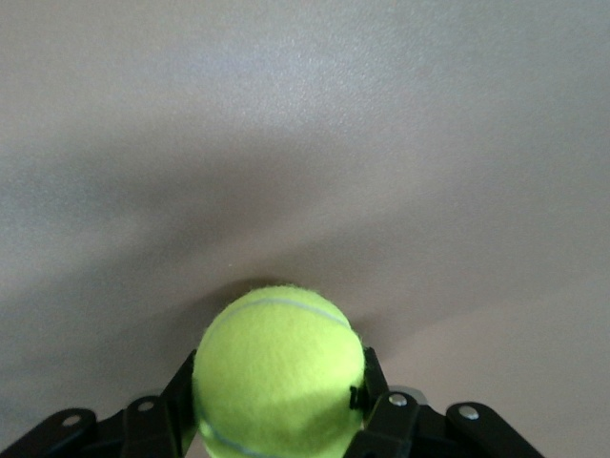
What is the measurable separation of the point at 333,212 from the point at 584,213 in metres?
0.13

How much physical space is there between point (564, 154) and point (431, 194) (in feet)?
0.22

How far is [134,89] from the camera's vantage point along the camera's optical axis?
5.38 inches

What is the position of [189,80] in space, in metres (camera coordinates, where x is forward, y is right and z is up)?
(0.139, -0.045, 0.057)

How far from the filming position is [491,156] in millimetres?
164

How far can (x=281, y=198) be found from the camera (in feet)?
0.51

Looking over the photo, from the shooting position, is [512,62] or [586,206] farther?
[586,206]

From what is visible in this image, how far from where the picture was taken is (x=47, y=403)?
163 millimetres

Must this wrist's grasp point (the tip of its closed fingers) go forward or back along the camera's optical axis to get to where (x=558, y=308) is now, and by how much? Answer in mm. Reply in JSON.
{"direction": "forward", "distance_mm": 27}

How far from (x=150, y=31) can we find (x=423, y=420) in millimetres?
160

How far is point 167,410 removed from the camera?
0.11 m

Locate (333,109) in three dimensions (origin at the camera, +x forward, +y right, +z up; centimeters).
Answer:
(14.9, 1.0, 4.9)

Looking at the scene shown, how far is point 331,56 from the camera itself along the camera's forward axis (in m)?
0.14

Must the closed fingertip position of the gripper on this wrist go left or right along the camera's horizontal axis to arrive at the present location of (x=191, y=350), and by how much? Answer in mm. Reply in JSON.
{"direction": "left", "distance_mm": 42}

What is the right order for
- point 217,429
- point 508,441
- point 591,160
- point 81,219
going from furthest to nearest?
point 591,160
point 81,219
point 217,429
point 508,441

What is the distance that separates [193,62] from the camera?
0.450 feet

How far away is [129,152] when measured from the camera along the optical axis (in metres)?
0.14

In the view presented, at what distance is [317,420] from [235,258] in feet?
0.24

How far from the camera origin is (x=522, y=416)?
0.21 metres

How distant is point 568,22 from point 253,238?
16.1cm

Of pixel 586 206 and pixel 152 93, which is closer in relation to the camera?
pixel 152 93

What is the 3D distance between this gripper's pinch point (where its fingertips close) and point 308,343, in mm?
46

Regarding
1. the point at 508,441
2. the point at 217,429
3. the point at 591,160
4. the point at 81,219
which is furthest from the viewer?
the point at 591,160

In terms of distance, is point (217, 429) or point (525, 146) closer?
point (217, 429)

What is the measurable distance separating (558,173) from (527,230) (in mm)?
30

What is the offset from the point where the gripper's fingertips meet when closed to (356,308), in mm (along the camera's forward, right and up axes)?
(10, 34, 23)

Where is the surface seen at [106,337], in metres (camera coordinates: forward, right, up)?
(0.159, -0.088, -0.046)
